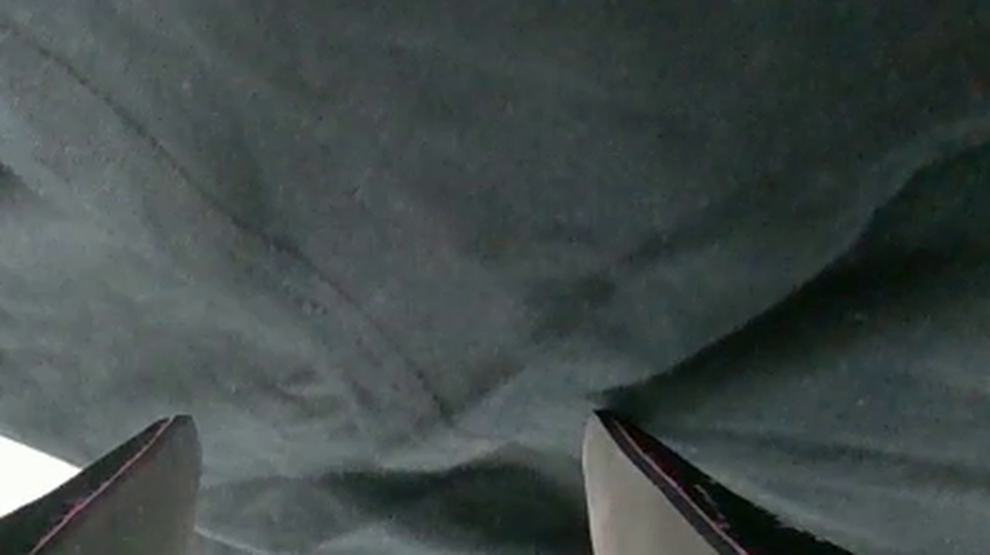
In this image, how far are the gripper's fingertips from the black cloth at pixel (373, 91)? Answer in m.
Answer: around 0.056 m
